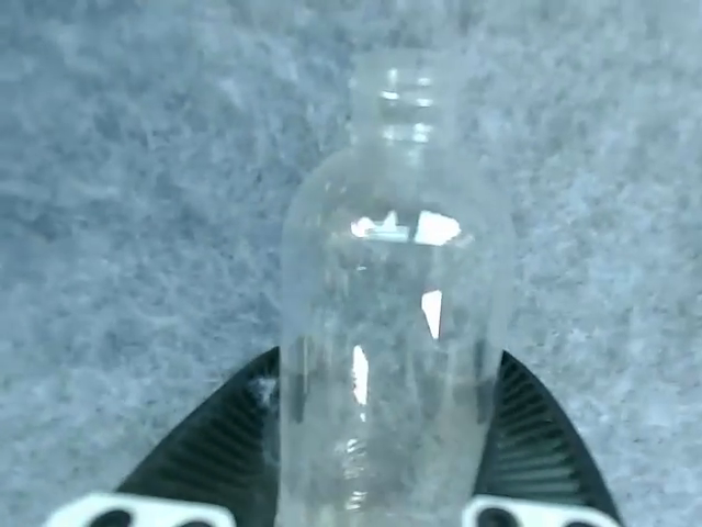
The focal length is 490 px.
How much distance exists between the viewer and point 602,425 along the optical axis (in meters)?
0.127

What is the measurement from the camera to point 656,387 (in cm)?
12.4

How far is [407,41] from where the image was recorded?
0.097m

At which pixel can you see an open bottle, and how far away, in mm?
(395, 298), 106 mm

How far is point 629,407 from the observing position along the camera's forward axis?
12.5 centimetres

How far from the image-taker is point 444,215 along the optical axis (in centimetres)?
10.1

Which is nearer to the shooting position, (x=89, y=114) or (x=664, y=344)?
(x=89, y=114)

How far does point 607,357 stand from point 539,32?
7.6 centimetres

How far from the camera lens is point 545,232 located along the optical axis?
11.0 centimetres

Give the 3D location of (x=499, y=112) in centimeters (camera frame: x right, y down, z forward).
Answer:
(2.8, -3.1, 10.2)

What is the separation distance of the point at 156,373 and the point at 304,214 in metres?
0.052

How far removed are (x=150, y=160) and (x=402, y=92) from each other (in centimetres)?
5.2

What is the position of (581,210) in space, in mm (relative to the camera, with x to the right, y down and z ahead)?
(48, -12, 109)

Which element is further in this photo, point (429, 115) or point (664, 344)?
point (664, 344)

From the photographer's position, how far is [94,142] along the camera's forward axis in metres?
0.099

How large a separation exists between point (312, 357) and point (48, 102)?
7.3 centimetres

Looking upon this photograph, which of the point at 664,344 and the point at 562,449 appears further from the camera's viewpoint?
the point at 664,344

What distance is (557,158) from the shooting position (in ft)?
0.346
